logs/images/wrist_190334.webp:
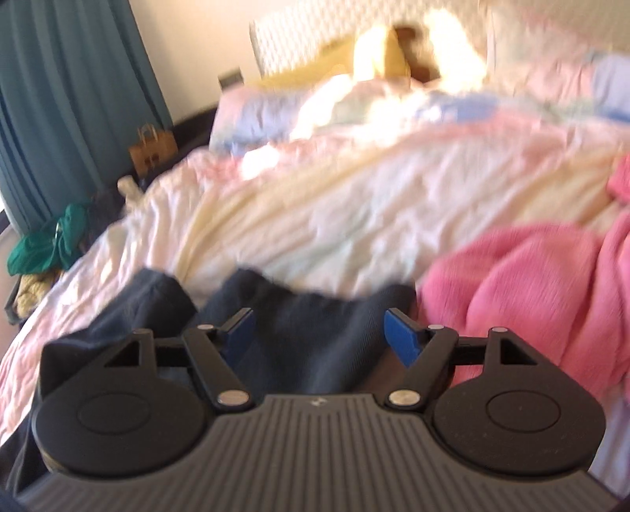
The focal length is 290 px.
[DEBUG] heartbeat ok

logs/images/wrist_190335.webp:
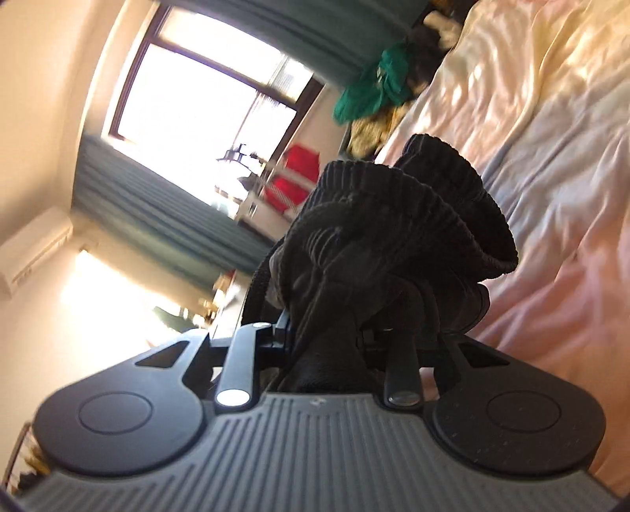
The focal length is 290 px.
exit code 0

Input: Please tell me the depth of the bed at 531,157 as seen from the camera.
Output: 0.292 m
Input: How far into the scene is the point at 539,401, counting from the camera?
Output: 0.045 m
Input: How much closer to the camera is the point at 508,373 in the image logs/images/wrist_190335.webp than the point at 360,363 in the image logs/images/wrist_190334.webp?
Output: 0.123 m
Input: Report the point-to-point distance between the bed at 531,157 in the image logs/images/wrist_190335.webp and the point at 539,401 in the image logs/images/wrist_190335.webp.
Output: 0.361 m
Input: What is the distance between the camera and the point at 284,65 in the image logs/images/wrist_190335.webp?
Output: 1.655 m
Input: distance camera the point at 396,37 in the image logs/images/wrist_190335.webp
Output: 1.356 m
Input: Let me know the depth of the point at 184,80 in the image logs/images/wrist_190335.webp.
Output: 1.704 m
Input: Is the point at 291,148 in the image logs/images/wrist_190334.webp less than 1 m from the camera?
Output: Yes
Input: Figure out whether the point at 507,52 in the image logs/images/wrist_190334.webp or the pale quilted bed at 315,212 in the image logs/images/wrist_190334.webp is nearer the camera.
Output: The pale quilted bed at 315,212 in the image logs/images/wrist_190334.webp
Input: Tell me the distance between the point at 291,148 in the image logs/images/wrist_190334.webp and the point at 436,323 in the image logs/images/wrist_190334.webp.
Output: 0.578 m
